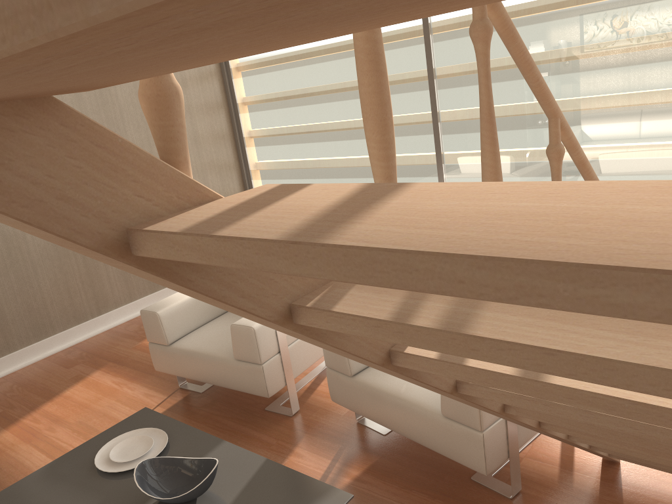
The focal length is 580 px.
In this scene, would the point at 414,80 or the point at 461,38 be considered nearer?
the point at 461,38

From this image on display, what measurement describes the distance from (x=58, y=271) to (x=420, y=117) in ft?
9.74

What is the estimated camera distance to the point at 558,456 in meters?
2.45

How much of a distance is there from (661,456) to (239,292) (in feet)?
4.01

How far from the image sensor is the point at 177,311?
3.30m

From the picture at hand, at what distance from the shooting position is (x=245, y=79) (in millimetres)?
5337

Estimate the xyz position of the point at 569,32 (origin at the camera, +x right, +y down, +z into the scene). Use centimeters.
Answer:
(140, -132, 349)

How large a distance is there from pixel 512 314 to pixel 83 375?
12.7ft

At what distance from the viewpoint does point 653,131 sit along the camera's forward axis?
337 cm

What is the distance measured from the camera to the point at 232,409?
127 inches

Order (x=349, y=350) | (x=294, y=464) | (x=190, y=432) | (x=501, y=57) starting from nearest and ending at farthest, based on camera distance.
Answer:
(x=349, y=350) < (x=190, y=432) < (x=294, y=464) < (x=501, y=57)

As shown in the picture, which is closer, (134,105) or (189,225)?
(189,225)

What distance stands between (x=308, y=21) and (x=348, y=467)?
2.56 meters

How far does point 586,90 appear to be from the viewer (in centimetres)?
353

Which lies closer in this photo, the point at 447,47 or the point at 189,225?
the point at 189,225

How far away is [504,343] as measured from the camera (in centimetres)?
61

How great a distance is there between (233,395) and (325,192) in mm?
2935

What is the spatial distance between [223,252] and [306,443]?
2.47m

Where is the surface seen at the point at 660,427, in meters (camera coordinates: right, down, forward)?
(0.54, 0.29, 0.96)

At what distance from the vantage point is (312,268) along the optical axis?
17.7 inches

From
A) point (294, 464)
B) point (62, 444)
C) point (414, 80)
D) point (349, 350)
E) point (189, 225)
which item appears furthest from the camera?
point (414, 80)

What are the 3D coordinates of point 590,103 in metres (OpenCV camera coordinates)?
(1.55, -0.90, 3.54)

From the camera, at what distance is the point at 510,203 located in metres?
0.47
